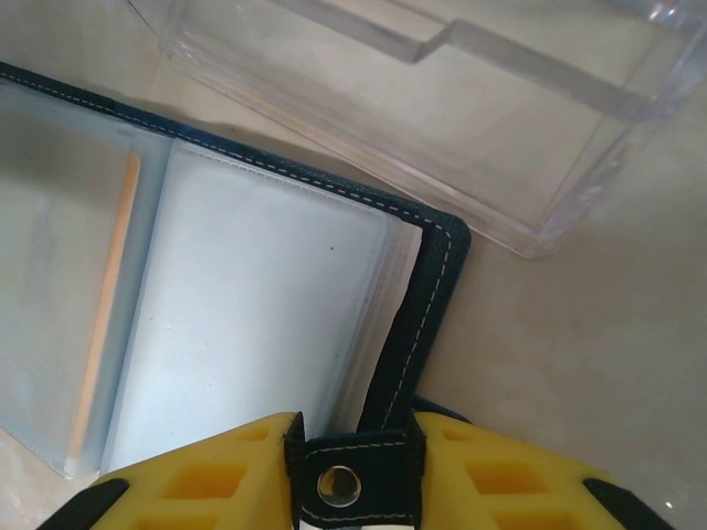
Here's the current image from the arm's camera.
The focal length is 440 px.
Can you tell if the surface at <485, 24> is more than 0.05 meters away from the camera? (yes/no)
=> Yes.
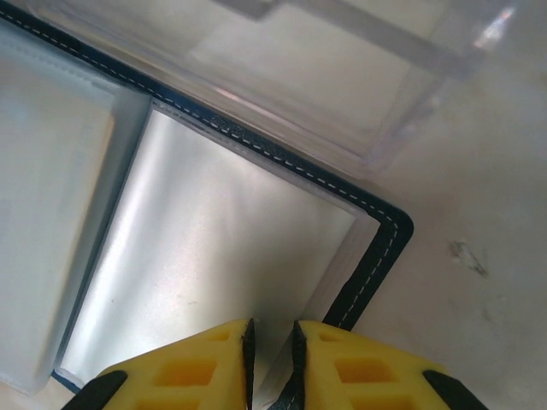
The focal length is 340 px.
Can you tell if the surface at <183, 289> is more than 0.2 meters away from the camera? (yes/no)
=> No.
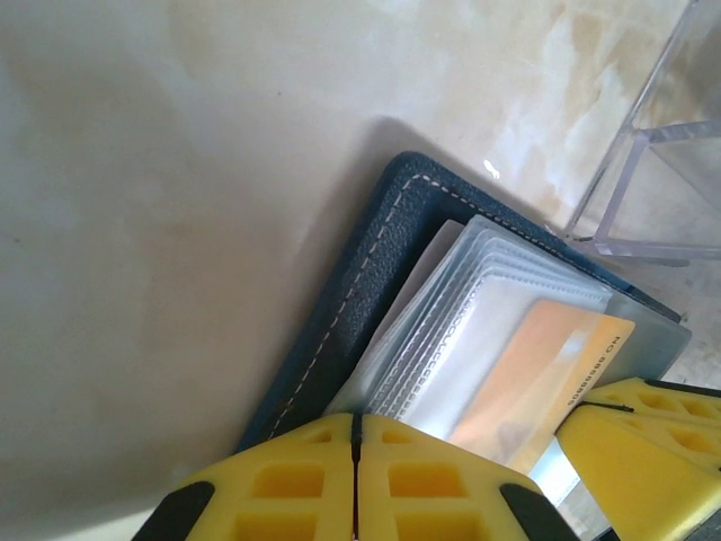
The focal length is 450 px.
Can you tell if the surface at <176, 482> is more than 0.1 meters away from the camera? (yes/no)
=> No.
